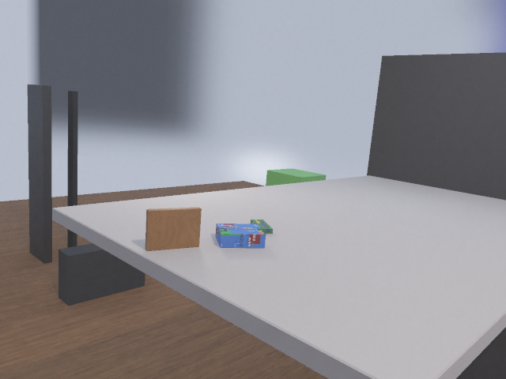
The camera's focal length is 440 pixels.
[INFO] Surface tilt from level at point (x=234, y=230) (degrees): 1
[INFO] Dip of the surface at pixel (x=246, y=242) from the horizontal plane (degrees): 90
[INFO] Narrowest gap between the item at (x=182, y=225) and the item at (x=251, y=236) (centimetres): 3.7
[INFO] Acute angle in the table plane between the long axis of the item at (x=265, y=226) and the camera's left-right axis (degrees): 75
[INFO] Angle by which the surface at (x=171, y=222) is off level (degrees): 90
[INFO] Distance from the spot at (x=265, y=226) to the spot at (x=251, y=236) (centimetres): 12.4
